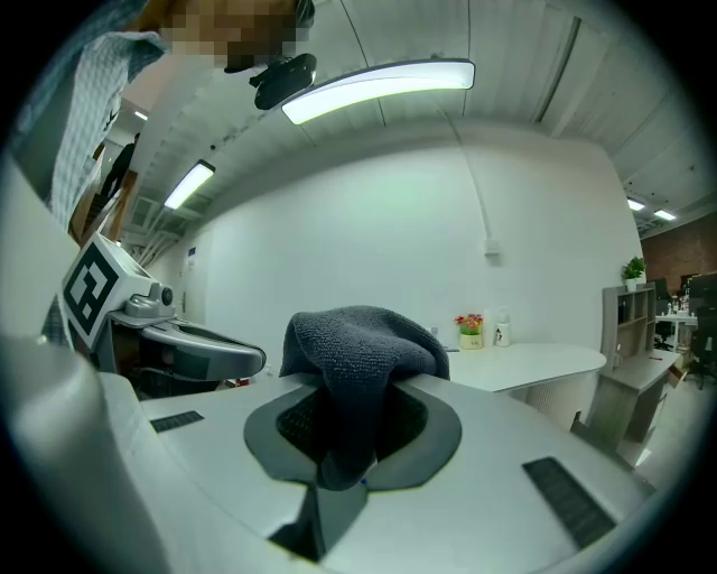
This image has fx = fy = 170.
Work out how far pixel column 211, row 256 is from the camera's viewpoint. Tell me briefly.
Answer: Somewhere near 1.77m.
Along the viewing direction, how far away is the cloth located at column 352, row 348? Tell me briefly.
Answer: 0.07m from the camera.
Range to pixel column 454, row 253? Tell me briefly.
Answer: Approximately 0.98m.
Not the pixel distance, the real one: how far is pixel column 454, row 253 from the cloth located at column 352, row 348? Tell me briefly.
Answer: Best guess: 1.12m.
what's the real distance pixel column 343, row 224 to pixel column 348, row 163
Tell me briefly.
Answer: Around 0.60m, point to point.
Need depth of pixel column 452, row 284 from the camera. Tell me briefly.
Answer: About 0.97m.
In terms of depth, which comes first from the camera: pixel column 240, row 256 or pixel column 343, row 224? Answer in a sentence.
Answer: Pixel column 343, row 224 is closest.
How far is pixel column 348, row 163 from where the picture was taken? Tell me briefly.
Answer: Depth: 1.28m.
